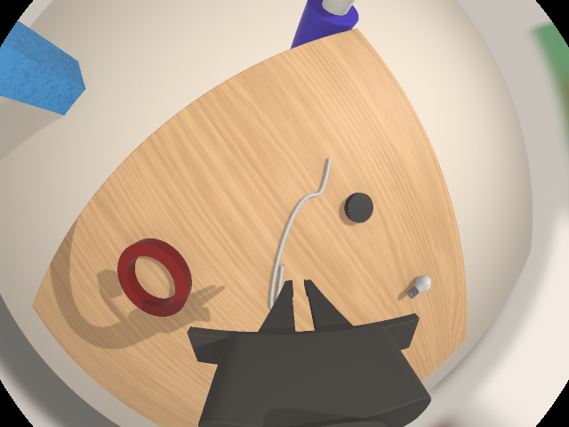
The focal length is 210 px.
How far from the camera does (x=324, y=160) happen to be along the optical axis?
0.845 feet

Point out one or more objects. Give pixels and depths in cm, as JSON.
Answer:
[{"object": "cap", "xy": [358, 207], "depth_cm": 26.2}, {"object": "bulb", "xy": [420, 286], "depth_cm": 29.4}]

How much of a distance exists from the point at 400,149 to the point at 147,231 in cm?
38.8

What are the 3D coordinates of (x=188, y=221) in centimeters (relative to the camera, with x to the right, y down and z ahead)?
(-12.3, 1.1, 24.1)

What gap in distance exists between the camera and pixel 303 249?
270mm

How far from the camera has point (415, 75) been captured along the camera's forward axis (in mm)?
1186

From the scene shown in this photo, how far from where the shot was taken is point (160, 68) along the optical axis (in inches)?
36.11

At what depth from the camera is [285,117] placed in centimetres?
24.2

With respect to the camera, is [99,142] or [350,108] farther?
[99,142]

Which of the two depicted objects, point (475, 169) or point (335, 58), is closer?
point (335, 58)

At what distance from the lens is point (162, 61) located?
90.9 centimetres

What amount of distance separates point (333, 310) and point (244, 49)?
1430 mm

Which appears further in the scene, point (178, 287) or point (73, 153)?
point (73, 153)

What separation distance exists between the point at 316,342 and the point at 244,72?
0.291 m

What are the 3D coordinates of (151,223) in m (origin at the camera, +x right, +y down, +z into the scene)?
(-0.177, 0.014, 0.233)

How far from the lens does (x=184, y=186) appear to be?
0.234 m

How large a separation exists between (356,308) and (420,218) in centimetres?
18.7

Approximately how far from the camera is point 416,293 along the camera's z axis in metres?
0.294
